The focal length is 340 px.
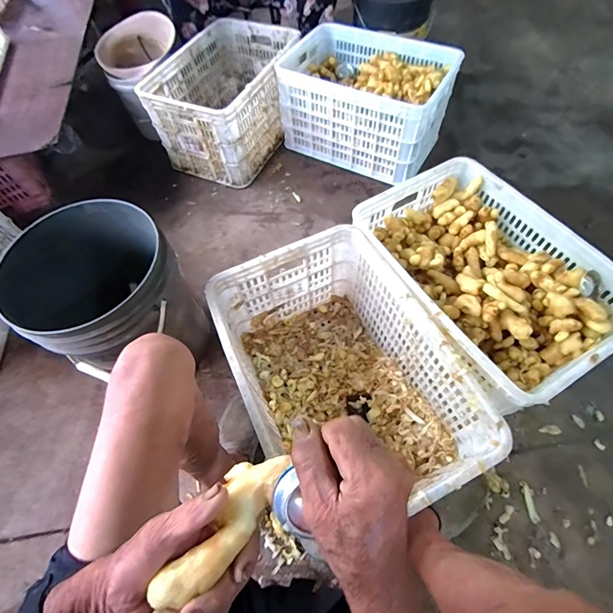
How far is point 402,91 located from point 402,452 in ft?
3.62

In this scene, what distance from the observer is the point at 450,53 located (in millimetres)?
1121

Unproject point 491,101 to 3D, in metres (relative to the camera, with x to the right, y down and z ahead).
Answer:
(0.757, -0.839, 1.397)

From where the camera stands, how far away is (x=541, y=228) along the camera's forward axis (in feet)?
2.52

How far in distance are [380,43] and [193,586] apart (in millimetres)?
1556

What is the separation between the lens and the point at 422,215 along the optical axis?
0.88 meters

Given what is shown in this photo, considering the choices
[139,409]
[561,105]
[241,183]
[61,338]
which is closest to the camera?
[139,409]

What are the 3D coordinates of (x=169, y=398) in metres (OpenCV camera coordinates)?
(-0.168, 0.113, 0.418)

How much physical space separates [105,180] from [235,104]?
681mm

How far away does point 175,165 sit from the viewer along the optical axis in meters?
1.31

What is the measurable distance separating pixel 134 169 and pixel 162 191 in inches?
8.92

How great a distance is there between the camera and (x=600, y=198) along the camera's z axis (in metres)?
1.16

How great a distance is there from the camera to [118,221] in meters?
0.75

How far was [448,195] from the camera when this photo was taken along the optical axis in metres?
0.88

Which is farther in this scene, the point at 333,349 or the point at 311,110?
the point at 311,110

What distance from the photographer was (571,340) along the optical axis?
68.3 centimetres

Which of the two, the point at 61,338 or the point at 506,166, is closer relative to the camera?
the point at 61,338

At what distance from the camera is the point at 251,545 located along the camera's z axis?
27.7 centimetres

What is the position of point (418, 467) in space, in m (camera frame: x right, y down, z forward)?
(0.232, 0.335, 0.709)

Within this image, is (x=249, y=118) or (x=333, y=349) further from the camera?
(x=249, y=118)

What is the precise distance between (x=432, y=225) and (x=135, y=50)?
4.182 feet

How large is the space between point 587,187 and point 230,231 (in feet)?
4.08

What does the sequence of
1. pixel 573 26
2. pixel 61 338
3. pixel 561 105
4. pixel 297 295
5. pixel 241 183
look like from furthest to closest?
pixel 573 26 > pixel 561 105 > pixel 241 183 > pixel 297 295 > pixel 61 338
